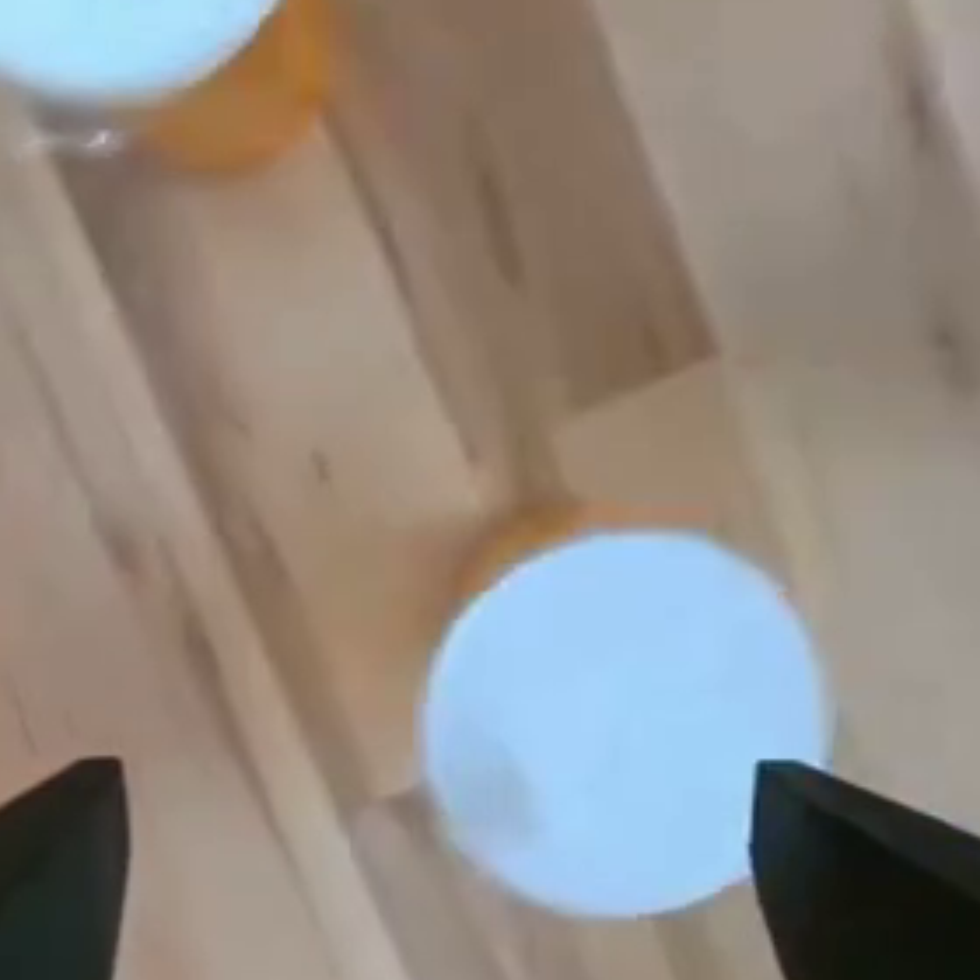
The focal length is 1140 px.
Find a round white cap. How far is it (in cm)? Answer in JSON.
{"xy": [628, 680], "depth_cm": 12.4}
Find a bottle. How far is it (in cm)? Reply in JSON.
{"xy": [176, 64], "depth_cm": 11.9}
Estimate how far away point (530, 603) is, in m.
0.124
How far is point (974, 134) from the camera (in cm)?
17.1
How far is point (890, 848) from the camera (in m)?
0.083
